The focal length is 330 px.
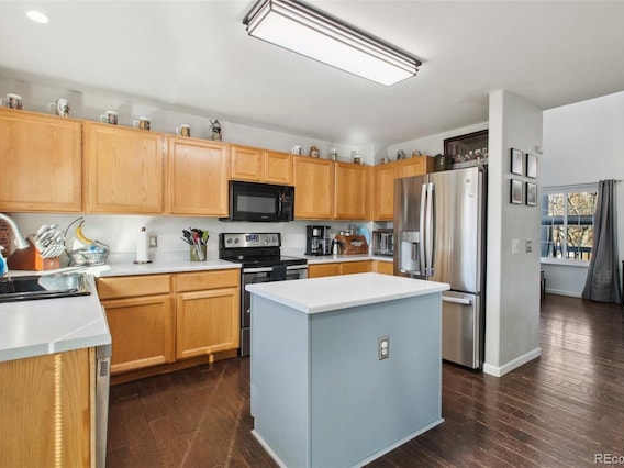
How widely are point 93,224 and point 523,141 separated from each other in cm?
405

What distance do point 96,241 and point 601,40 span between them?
13.5 ft

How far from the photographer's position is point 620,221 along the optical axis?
563cm

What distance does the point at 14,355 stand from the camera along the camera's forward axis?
92 cm

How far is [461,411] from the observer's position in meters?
2.25

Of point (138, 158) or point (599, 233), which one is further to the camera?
point (599, 233)

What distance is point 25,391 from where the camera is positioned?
3.17ft

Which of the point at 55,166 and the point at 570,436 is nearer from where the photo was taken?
the point at 570,436

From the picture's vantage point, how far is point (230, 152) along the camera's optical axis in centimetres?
345

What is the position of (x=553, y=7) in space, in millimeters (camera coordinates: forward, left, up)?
(1736, -1280, 1203)

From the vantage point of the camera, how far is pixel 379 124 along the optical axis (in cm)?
383

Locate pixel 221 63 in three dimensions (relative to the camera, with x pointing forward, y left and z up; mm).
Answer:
(2382, 655, 1235)

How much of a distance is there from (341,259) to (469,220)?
154 cm

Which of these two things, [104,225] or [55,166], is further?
[104,225]

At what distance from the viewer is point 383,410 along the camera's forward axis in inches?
72.0

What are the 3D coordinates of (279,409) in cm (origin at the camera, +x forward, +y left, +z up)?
(176, 17, -94)

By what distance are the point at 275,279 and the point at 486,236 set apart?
6.71 feet

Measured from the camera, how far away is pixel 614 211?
5.62m

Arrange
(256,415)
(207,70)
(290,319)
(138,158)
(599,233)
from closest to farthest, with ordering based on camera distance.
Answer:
(290,319)
(256,415)
(207,70)
(138,158)
(599,233)

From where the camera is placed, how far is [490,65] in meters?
2.38

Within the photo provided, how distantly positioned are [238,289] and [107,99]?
2162mm

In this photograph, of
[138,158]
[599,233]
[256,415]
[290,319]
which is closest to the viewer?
[290,319]

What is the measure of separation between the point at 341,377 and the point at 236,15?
205 cm
